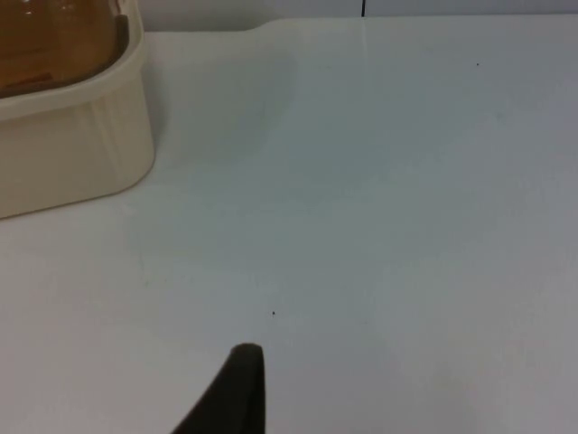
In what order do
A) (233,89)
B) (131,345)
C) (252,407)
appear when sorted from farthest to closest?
(233,89) → (131,345) → (252,407)

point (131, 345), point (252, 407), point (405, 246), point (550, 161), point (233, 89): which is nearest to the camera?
point (252, 407)

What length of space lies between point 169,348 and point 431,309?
7.87 inches

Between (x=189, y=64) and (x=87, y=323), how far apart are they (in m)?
0.365

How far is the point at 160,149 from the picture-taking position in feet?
1.840

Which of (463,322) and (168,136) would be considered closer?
(463,322)

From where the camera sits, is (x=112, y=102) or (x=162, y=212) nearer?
(x=112, y=102)

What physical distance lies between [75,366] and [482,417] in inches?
11.14

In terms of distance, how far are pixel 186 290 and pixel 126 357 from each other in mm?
69

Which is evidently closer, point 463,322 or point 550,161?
point 463,322

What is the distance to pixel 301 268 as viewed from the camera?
454 mm

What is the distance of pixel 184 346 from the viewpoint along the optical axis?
40.5 cm

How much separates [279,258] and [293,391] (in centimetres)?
12.0

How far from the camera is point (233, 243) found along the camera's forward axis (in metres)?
0.473

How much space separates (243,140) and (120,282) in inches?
8.02

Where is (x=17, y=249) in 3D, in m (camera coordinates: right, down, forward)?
(-0.229, 0.014, 0.472)

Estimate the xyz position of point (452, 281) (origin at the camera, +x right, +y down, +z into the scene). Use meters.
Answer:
(0.131, 0.039, 0.443)

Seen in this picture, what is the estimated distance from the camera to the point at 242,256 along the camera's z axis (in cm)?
46.3

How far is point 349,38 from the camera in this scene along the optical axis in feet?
2.278

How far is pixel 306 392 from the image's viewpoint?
38.0 centimetres

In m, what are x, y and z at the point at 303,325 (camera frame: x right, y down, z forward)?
(0.012, 0.070, 0.416)

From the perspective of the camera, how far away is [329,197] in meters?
0.509

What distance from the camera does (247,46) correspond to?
68.8 centimetres
